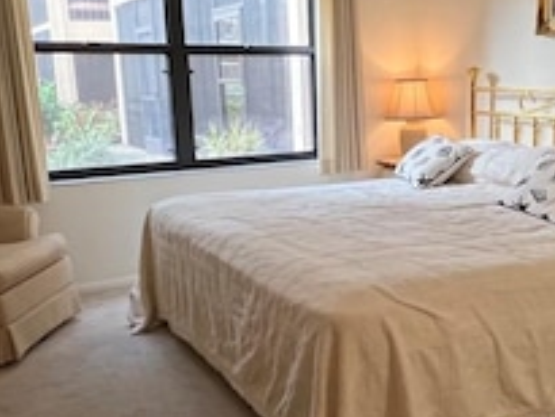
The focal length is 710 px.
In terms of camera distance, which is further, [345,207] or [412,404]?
[345,207]

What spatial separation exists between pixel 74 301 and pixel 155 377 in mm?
962

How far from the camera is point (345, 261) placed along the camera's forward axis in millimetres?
2311

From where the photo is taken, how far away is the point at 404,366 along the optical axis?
1.94 meters

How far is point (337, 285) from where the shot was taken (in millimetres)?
2082

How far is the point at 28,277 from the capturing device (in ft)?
11.2

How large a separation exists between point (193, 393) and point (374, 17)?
294 cm

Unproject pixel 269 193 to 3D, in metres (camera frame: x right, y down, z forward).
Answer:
(-0.01, -0.07, 3.64)

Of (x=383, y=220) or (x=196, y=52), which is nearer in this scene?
(x=383, y=220)

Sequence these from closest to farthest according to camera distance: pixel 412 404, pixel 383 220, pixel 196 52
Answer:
pixel 412 404, pixel 383 220, pixel 196 52

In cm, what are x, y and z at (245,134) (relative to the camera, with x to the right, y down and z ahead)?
(-16, -48, 471)

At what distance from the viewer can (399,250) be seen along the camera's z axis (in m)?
2.42

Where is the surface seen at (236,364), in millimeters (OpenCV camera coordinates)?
(-119, 557, 2579)

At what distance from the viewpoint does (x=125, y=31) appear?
14.3 ft

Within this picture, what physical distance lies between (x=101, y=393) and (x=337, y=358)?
134 centimetres

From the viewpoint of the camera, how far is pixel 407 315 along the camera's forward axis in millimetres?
1973

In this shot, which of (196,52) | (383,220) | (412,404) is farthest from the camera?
(196,52)

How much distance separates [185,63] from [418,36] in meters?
1.63

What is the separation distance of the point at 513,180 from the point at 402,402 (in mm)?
1830

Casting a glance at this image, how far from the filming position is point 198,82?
14.8 feet

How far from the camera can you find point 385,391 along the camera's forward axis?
195 cm

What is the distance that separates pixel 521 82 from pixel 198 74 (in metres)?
1.95
